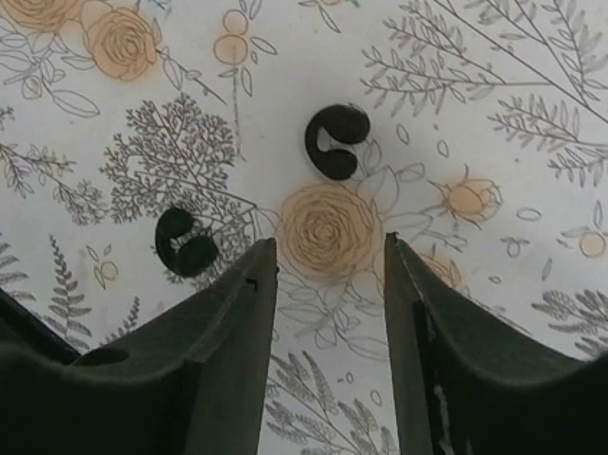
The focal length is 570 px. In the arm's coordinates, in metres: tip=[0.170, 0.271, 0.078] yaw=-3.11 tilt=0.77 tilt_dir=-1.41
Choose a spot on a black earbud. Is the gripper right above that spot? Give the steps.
Black earbud: pixel (345, 123)
Where the gripper would land: (353, 210)
Error right in the image ~ -0.003 m
Error up in the image ~ 0.033 m
Image right, in the arm's axes = (cos(yaw), sin(yaw)) = (cos(-3.11), sin(-3.11)) = (-1.000, -0.032)
Image up, in the arm's axes = (-sin(yaw), cos(yaw)) = (0.032, -1.000)
Move = error right * image right + error up * image up = -0.003 * (-1.000, -0.032) + 0.033 * (0.032, -1.000) = (0.004, -0.033) m
Target = tip + move = (0.170, 0.271) + (0.004, -0.033) = (0.174, 0.238) m
Length of the move = sqrt(0.004**2 + (-0.033)**2) = 0.033 m
Lined up (within 0.02 m)? 0.033 >= 0.02, so no
